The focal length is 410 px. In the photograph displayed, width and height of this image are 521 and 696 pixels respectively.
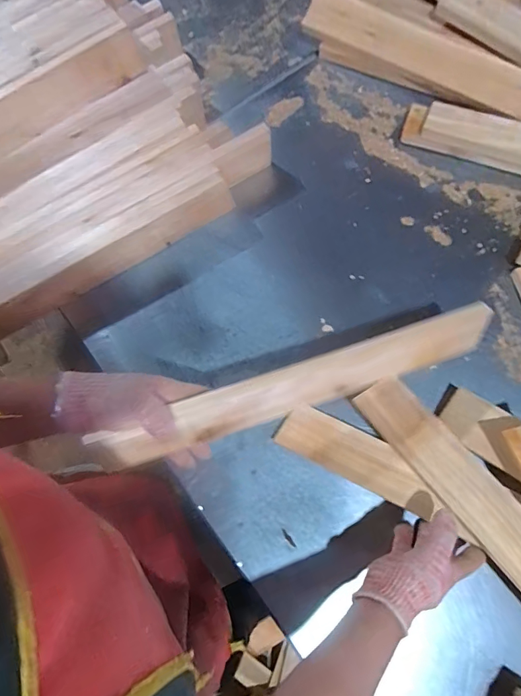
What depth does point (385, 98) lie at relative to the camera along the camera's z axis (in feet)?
2.557

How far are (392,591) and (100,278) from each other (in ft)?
1.979

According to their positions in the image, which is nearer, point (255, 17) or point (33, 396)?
point (33, 396)

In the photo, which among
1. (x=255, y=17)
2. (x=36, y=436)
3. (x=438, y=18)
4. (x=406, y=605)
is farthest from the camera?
(x=255, y=17)

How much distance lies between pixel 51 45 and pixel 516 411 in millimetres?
869

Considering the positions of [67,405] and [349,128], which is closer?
[67,405]

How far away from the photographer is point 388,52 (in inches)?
30.28

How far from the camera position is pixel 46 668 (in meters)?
0.187

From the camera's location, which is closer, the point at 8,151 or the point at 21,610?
the point at 21,610

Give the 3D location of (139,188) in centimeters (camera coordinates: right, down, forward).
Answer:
(-18.1, -22.8, 66.6)

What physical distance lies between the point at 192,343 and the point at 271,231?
23.4 cm

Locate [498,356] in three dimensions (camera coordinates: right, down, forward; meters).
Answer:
(0.357, 0.023, 0.610)

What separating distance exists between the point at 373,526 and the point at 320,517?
0.074m

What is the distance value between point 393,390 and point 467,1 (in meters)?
0.667

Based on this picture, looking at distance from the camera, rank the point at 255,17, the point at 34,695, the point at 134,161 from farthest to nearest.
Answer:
the point at 255,17 → the point at 134,161 → the point at 34,695

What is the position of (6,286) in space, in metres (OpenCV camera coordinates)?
(-0.362, -0.077, 0.619)

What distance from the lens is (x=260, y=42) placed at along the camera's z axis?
0.863 metres

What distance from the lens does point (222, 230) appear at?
28.40 inches

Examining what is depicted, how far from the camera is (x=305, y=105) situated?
792 millimetres

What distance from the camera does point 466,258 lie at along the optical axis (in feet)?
2.197

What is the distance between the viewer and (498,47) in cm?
75.5

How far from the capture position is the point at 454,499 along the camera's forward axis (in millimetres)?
484

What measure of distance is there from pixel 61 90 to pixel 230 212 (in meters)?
0.300
